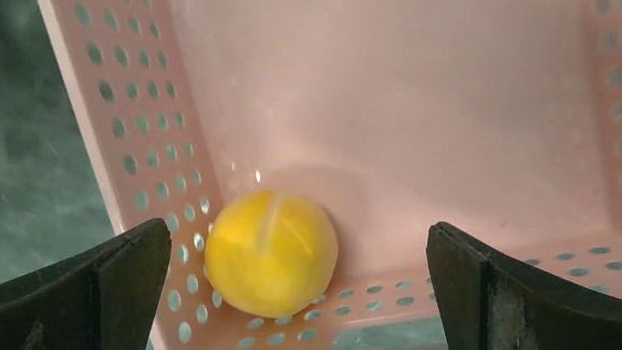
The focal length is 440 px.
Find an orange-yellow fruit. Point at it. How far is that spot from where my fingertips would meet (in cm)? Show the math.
Where the fingertips would meet: pixel (305, 225), depth ≈ 14.9 cm
Orange-yellow fruit: pixel (271, 251), depth ≈ 18.3 cm
Ahead = object depth − fingertip depth = 18.3 − 14.9 = 3.4 cm
Right of the fingertips ≈ -1.5 cm
Down from the fingertips ≈ 1.5 cm
Straight-line distance = √(ahead² + right² + down²) = √(3.4² + (-1.5)² + 1.5²) = 4.0 cm
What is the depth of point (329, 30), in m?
0.22
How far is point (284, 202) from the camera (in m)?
0.20
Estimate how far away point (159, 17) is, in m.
0.21
